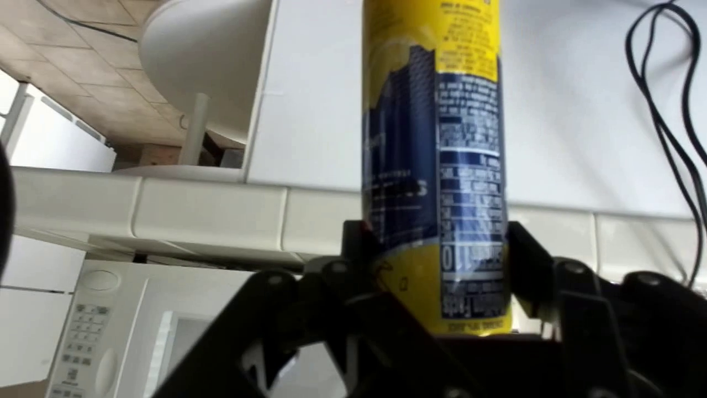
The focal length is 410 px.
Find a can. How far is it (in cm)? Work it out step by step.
Location: (409, 166)
Edge pixels: (362, 170), (504, 164)
Size in pixels = sqrt((504 - 362)^2 + (170 - 164)^2) = 142 px
True size: about 5.1 cm
Distance from the camera = focal length * true size / size in pixels = 410 * 5.1 / 142 = 14.7 cm
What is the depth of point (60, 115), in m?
2.277
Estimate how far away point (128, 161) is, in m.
2.880
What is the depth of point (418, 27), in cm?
14.3
